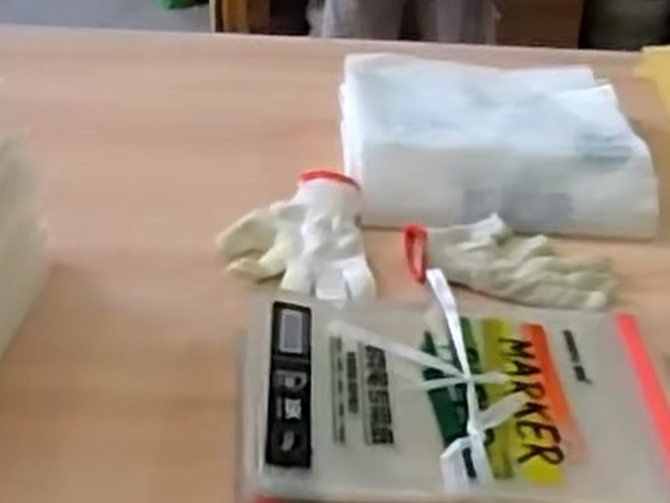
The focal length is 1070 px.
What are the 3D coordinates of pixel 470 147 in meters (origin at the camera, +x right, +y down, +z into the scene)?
(0.133, -0.102, 1.044)

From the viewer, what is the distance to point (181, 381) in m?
0.828

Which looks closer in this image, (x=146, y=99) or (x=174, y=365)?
(x=174, y=365)

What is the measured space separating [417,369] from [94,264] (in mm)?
315

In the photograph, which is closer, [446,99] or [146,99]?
[446,99]

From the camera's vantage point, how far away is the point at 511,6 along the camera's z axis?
2774 mm

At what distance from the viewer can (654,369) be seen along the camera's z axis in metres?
0.852

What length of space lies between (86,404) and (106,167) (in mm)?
374

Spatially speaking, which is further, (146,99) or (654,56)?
(654,56)

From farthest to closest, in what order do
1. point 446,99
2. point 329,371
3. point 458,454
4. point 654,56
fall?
point 654,56 > point 446,99 > point 329,371 > point 458,454

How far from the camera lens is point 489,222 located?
102.3 centimetres

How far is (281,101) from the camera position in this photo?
1295 mm

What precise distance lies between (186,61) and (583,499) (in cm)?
86.6

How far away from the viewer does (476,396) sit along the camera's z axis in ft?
2.573

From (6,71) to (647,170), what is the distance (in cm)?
75.2

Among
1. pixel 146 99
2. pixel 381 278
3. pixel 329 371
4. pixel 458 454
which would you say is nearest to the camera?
pixel 458 454

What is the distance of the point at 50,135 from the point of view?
1.134 meters

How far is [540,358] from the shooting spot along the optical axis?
2.780 ft

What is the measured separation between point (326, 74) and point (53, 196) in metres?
0.458

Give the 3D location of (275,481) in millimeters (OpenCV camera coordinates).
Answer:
(-40, 154, 716)

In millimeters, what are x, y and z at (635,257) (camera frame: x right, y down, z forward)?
(286, 6, 1025)

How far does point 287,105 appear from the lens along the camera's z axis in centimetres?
128.2

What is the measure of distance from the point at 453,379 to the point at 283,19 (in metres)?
2.167
